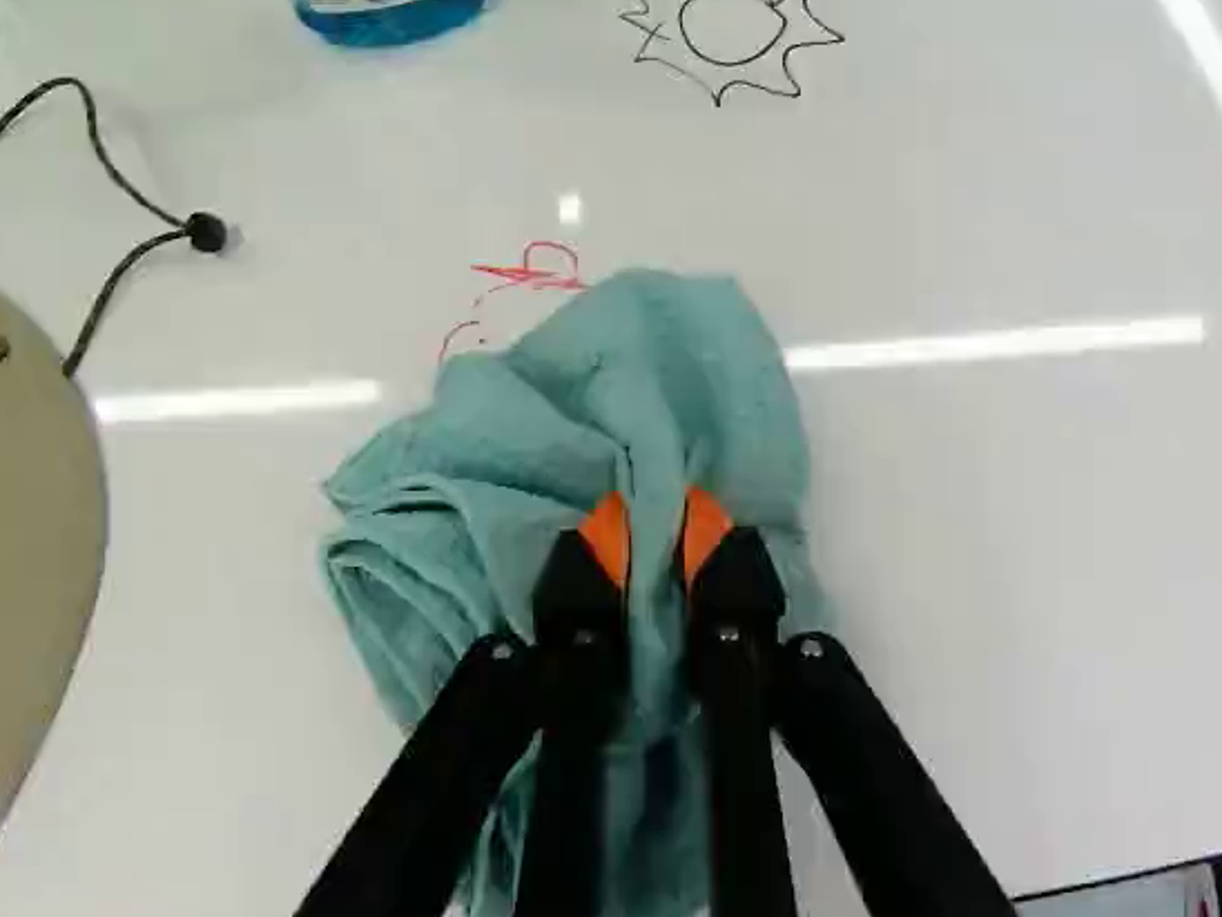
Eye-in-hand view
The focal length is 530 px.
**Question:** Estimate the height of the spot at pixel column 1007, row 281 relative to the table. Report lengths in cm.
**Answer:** About 0.0 centimeters.

